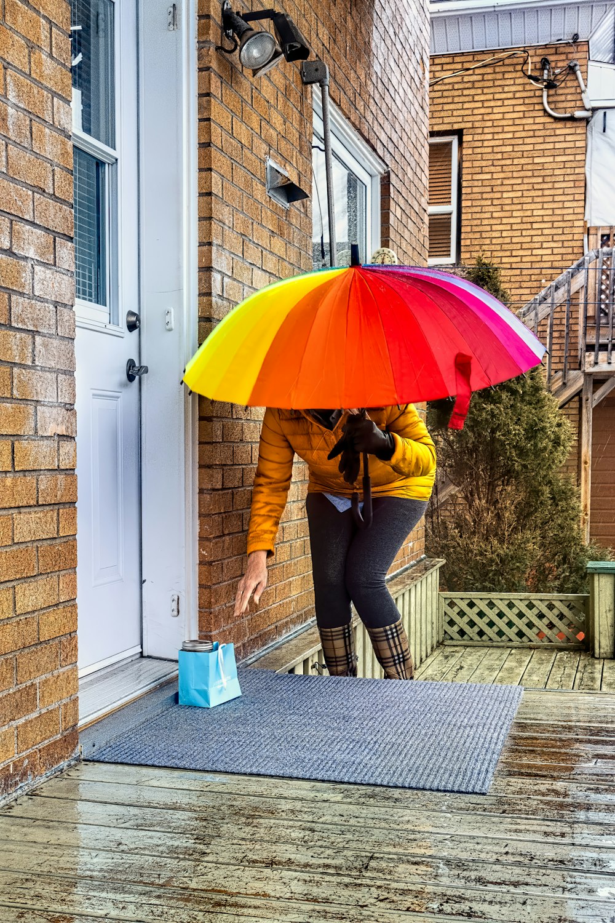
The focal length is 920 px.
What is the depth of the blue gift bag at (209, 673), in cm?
302.9
